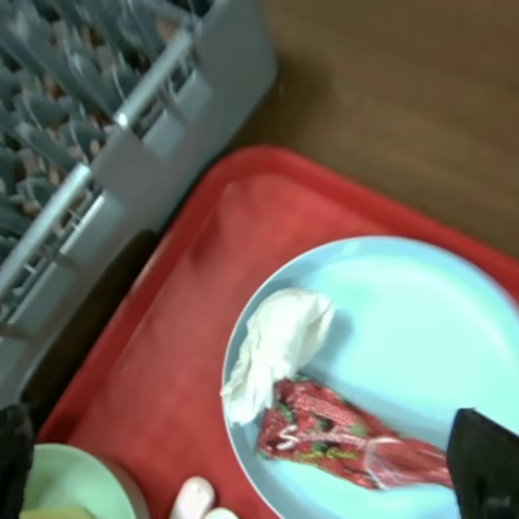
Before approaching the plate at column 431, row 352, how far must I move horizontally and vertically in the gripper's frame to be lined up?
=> right 11.6 centimetres; down 9.9 centimetres
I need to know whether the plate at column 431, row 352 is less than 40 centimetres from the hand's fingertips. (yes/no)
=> yes
